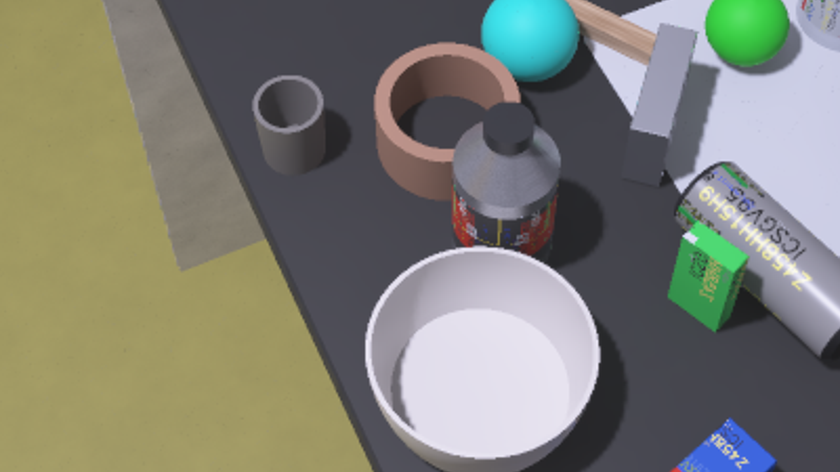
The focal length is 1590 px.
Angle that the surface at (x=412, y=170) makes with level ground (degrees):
90°
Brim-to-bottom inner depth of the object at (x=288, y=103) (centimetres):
5.2 centimetres
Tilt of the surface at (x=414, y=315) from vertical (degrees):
15°
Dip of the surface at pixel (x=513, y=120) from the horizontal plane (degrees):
0°
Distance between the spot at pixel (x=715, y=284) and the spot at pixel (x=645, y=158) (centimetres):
11.1 centimetres
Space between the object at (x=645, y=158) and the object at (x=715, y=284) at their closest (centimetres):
7.1 centimetres
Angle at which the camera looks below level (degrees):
60°
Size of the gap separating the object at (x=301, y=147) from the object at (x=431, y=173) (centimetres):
3.4 centimetres
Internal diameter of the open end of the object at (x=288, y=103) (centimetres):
3.9 centimetres
